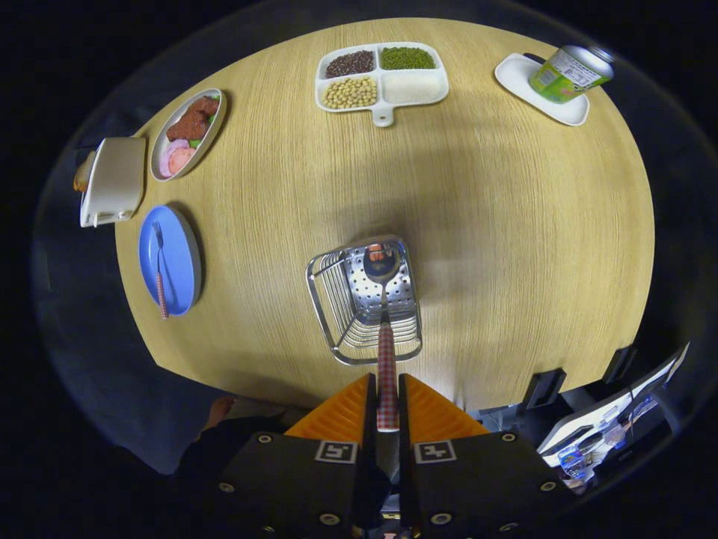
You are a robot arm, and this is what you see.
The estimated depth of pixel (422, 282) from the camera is 26.2cm.
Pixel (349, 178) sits 24.9cm from the camera.
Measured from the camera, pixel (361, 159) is 24.1cm away.
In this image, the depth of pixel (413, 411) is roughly 8.7cm.
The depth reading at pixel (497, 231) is 22.9cm.
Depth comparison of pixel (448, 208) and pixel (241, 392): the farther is pixel (241, 392).
